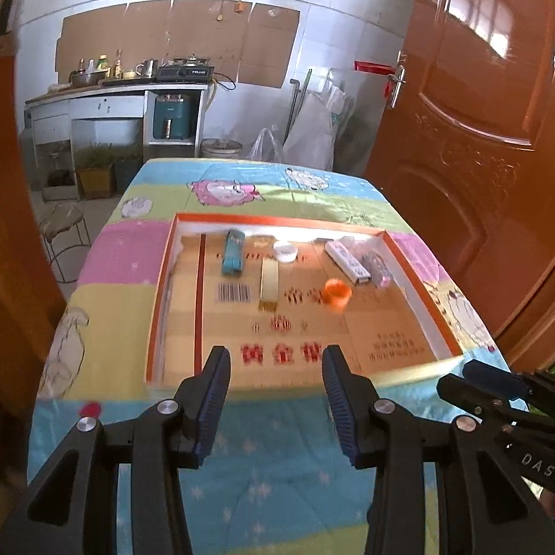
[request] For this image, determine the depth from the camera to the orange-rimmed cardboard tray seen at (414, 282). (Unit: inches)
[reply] Its depth is about 13.1 inches.
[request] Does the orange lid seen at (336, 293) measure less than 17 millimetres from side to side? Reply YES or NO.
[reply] NO.
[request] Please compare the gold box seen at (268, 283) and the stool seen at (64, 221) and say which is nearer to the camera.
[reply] That would be the gold box.
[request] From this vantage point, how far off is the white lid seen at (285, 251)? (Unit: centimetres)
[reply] 34.9 centimetres.
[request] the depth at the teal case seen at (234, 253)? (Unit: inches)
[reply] Approximately 12.3 inches.
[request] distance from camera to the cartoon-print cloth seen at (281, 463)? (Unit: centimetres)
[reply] Its depth is about 17.6 centimetres.
